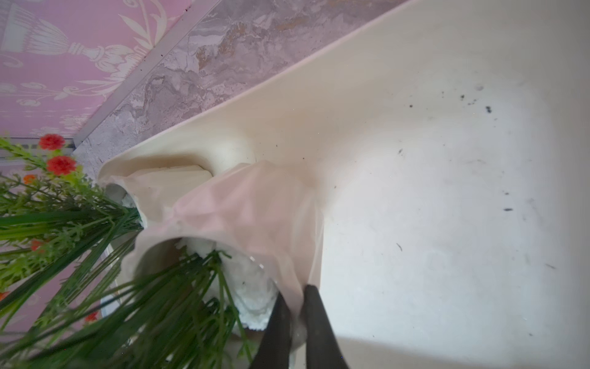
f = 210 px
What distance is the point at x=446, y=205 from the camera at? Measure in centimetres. 13.9
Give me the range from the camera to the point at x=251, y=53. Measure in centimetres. 19.4
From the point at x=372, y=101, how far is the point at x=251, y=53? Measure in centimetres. 12.1
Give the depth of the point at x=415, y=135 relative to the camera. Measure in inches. 5.6
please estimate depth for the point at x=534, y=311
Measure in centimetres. 12.6
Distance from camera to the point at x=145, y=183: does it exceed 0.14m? yep
